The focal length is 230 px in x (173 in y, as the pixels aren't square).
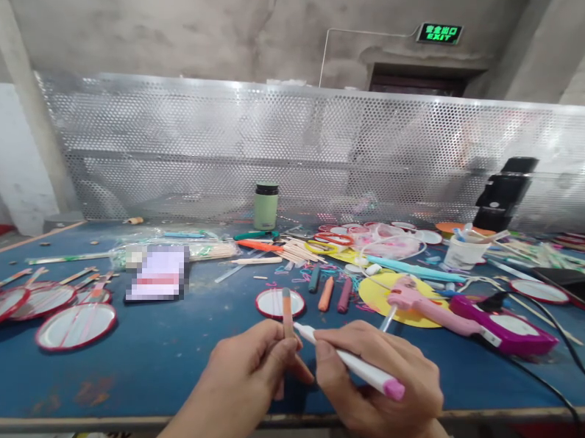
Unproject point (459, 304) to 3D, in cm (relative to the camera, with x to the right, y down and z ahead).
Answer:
(24.6, 16.8, 35.0)

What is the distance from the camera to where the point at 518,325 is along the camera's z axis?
0.30 metres

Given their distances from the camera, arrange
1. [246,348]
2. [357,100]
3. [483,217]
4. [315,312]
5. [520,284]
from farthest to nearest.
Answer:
[483,217], [357,100], [520,284], [315,312], [246,348]

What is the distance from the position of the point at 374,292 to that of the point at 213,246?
1.101 ft

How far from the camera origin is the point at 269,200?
2.201 ft

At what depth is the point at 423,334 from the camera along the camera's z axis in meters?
0.30

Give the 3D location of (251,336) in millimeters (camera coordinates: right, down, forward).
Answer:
(-37, 140, 198)

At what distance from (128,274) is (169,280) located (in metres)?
0.09

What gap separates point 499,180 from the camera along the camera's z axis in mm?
727

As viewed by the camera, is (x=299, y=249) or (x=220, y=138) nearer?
(x=299, y=249)

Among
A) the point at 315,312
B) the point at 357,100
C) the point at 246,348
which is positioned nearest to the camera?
the point at 246,348

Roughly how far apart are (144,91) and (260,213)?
0.49 meters

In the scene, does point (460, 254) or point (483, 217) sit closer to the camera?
point (460, 254)

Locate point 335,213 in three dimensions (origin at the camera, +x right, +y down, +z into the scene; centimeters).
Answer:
(16.8, -2.5, 93.3)

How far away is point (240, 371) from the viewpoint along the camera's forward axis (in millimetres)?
168

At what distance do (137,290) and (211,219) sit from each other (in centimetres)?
46.9

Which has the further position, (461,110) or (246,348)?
(461,110)

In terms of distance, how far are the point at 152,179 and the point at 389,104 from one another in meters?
0.73

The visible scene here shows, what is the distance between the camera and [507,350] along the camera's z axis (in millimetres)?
281

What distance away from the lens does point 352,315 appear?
33.2cm

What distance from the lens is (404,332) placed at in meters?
0.30

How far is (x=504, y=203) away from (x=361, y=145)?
1.568 ft

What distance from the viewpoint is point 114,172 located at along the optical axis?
0.64 meters
